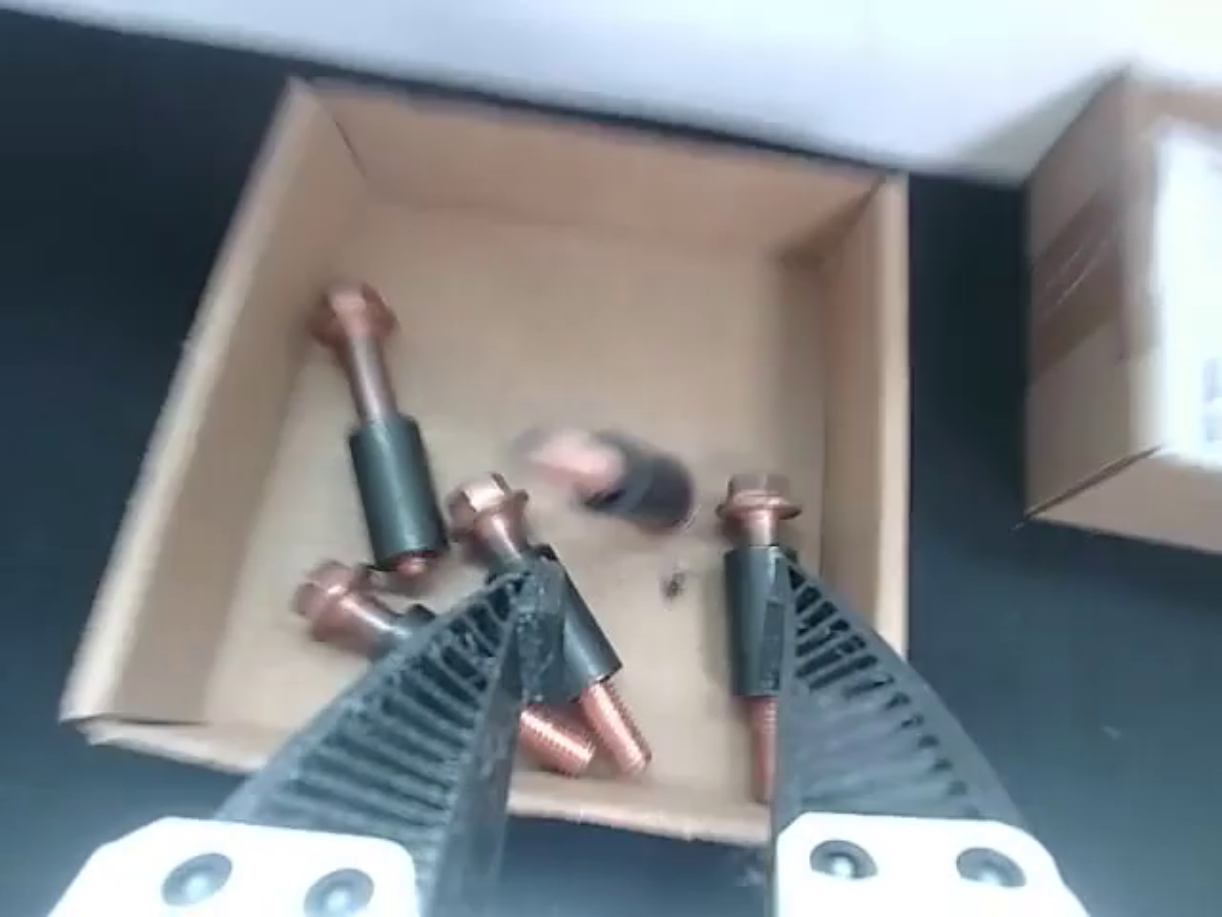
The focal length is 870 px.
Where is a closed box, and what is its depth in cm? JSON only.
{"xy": [1119, 325], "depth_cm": 20.5}
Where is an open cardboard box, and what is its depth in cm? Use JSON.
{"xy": [230, 438], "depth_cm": 20.6}
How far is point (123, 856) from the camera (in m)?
0.075
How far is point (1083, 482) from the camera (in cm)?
20.8
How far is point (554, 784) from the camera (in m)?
0.185
